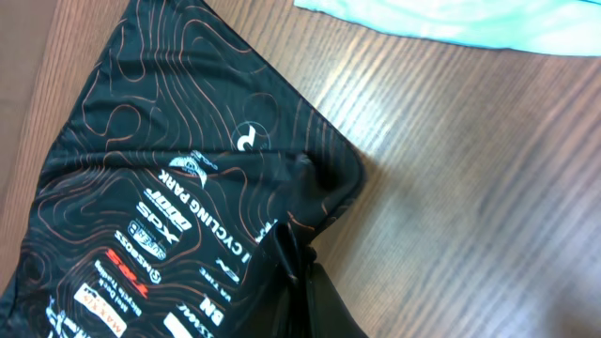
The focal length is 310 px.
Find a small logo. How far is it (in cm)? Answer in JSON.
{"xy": [138, 233], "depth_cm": 37.8}
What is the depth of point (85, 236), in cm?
41.3
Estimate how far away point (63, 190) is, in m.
0.417
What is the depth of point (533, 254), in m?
0.239
